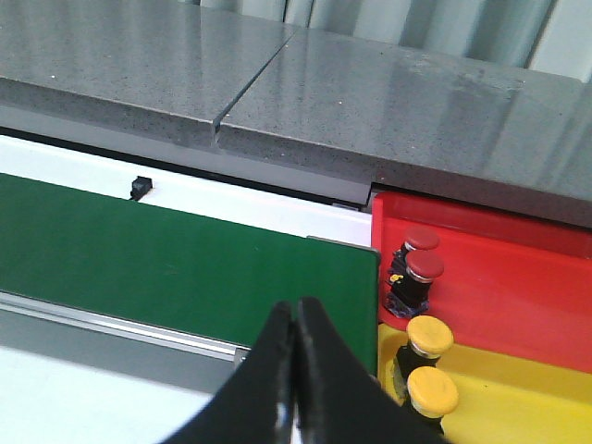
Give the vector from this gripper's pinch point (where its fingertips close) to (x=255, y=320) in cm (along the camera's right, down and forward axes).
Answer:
(-3.4, 5.8, 25.8)

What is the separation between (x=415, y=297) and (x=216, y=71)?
1.670ft

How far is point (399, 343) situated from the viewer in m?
0.432

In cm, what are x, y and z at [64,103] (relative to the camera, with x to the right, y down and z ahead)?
(-31.6, -15.0, 63.6)

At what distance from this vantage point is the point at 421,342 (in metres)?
0.369

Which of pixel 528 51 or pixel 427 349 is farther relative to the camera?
pixel 528 51

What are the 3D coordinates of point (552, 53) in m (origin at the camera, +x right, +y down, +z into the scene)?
(0.594, -0.362, 1.051)

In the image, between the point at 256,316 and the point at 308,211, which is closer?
the point at 256,316

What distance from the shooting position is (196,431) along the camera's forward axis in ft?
0.206

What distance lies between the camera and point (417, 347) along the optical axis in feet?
1.216

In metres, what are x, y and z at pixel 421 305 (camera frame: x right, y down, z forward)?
(0.130, 0.095, 0.462)

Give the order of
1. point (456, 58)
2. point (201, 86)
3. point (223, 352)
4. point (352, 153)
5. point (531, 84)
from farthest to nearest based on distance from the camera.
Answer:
1. point (456, 58)
2. point (531, 84)
3. point (201, 86)
4. point (352, 153)
5. point (223, 352)

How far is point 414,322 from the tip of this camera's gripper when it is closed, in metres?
0.293

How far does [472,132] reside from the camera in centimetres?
69.5

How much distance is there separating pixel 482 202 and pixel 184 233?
38.3 cm

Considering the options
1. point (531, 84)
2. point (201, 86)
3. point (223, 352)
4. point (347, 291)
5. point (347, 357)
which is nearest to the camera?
point (347, 357)

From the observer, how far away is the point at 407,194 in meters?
0.626

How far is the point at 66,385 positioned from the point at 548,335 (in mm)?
475

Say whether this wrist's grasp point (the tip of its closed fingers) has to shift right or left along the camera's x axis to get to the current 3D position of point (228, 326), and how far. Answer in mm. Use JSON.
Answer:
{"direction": "left", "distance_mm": 54}

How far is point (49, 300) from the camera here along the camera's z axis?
14.34 inches

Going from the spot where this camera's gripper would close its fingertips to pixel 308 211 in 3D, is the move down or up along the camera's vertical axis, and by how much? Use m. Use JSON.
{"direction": "up", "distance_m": 0.032}

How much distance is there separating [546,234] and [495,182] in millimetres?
111

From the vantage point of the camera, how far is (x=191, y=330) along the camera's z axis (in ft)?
1.175

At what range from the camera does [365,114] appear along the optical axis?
0.701 metres

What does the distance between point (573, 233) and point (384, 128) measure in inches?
11.22

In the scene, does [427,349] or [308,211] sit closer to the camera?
[427,349]

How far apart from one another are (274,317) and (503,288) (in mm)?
516
